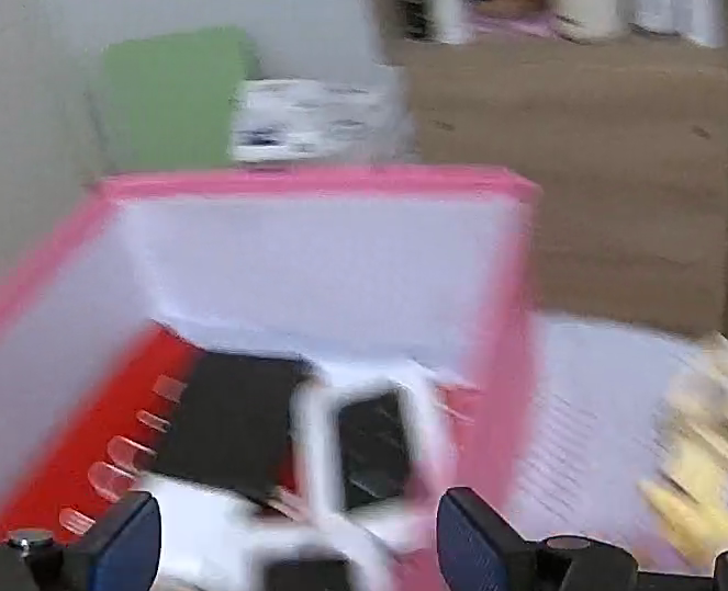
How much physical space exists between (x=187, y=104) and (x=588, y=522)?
4.786 ft

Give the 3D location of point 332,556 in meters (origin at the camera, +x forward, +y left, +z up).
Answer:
(0.285, 0.011, -0.094)

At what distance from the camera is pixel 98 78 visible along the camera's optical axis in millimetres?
1693

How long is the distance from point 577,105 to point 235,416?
2.645ft

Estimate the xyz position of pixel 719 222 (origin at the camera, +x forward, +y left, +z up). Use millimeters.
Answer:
(1033, -481, 101)

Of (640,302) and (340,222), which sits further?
(640,302)

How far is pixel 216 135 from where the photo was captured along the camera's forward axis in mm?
1615

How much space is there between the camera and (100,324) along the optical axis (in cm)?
38.5

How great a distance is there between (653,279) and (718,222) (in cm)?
14.0

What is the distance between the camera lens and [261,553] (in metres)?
0.29

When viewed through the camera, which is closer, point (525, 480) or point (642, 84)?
point (525, 480)

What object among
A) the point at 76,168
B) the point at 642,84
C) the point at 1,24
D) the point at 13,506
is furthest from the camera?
the point at 76,168

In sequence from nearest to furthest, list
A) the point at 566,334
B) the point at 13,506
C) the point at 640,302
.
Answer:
1. the point at 13,506
2. the point at 566,334
3. the point at 640,302

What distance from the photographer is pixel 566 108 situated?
103.5 cm

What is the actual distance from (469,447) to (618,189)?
0.92 metres

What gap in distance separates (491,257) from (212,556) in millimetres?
168

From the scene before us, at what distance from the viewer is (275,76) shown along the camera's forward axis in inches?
61.69

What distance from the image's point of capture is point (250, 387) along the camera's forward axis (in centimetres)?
37.1

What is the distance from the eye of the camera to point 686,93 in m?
0.95

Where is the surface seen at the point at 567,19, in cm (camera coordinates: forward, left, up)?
(102.0, -27.2, 36.4)

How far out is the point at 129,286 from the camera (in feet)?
1.33

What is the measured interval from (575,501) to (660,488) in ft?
0.12

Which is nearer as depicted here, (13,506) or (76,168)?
(13,506)
